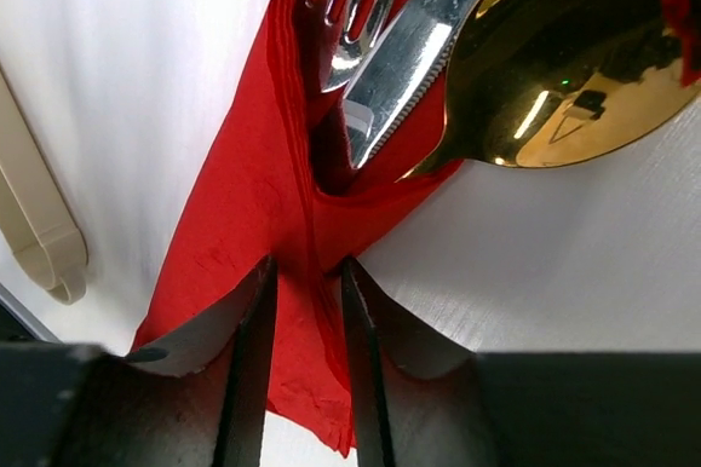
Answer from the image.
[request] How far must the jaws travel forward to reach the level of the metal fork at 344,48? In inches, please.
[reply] 0.7 inches more.
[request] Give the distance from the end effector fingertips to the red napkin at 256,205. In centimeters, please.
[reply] Estimated at 2.6 centimeters.
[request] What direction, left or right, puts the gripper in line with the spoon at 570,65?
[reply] I'm going with right.
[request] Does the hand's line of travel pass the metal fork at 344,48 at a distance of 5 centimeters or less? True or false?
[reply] False
